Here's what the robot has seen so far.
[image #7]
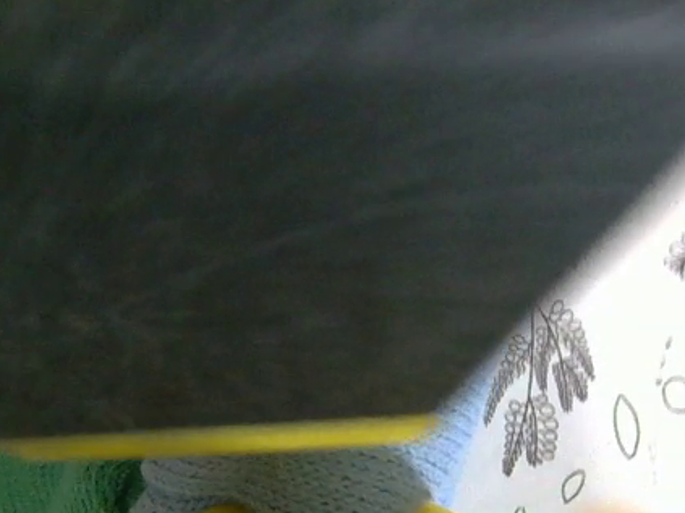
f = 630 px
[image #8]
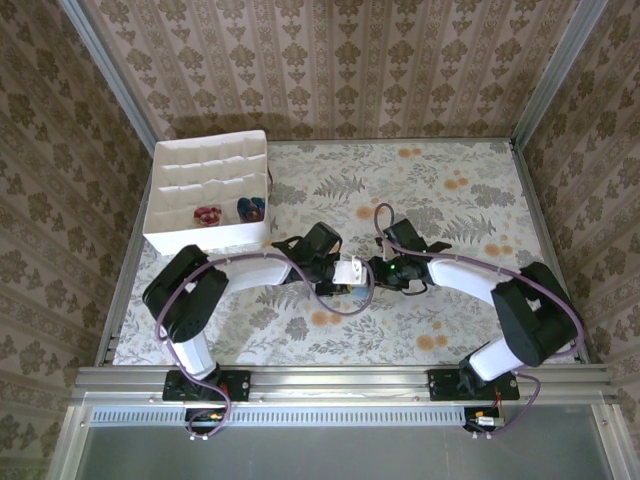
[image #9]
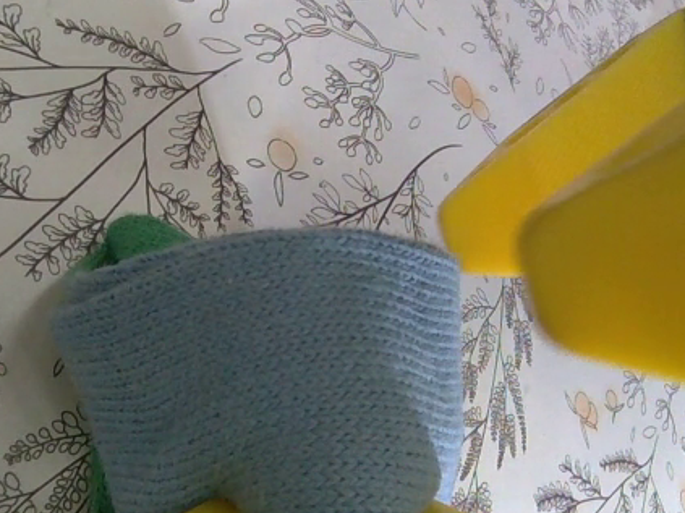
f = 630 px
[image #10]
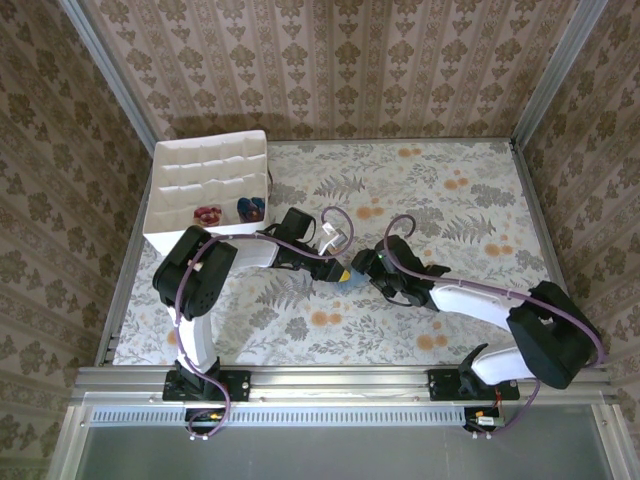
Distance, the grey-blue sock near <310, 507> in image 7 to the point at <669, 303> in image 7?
Around 84 millimeters.
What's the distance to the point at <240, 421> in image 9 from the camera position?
78 millimeters.
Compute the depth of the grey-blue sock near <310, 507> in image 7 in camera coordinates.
The depth is 79 millimeters.
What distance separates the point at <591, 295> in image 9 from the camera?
63 millimeters, roughly.
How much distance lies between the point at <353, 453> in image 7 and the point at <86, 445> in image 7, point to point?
I'd say 42 millimeters.
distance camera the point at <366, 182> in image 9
Looks like 180 millimeters.
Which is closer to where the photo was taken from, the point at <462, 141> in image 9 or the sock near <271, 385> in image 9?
Looks like the sock near <271, 385> in image 9.
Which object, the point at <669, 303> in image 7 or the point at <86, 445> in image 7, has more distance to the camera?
That's the point at <669, 303> in image 7.
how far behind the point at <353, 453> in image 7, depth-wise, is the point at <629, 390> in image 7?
39 millimeters.
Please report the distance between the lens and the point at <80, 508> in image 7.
It's roughly 110 millimeters from the lens.
